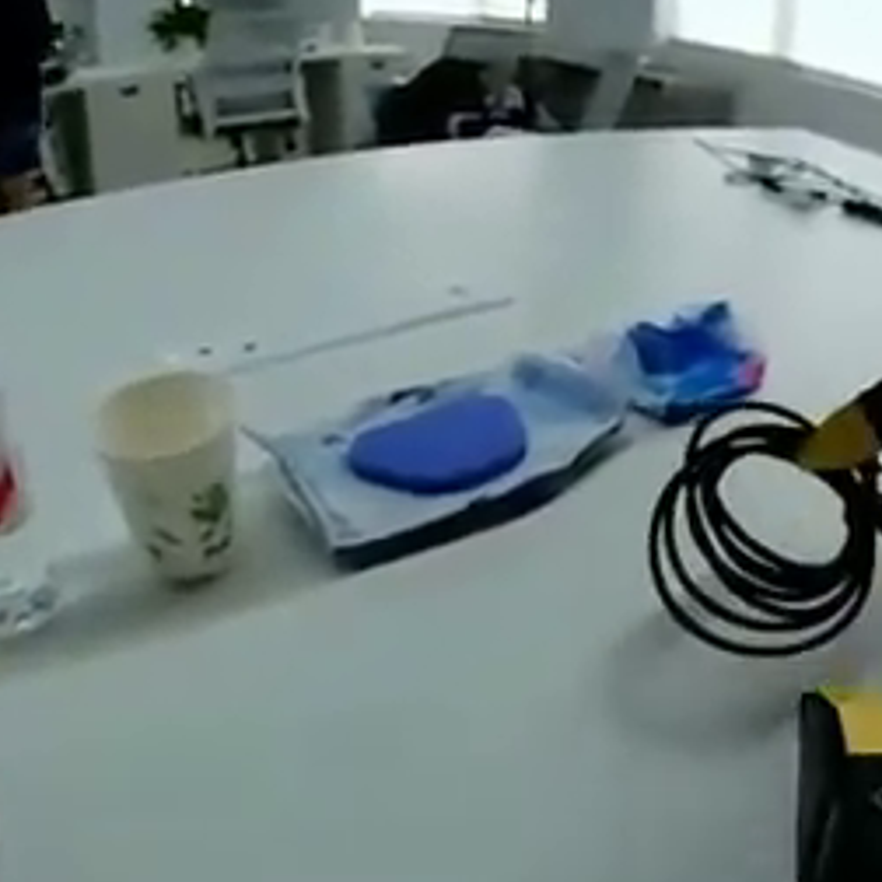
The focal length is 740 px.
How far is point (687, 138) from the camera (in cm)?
140.1
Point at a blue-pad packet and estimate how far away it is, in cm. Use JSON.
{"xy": [572, 414], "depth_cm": 44.5}
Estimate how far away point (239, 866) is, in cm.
21.7
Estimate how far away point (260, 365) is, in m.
0.529
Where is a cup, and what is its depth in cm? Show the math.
Location: (162, 425)
Opposite edges: (166, 372), (166, 579)
Apparent span = 579 − 372 = 207 px
Actual span ≈ 9.8 cm
Depth = focal length × actual span ÷ apparent span = 740 × 9.8 ÷ 207 = 35.0 cm
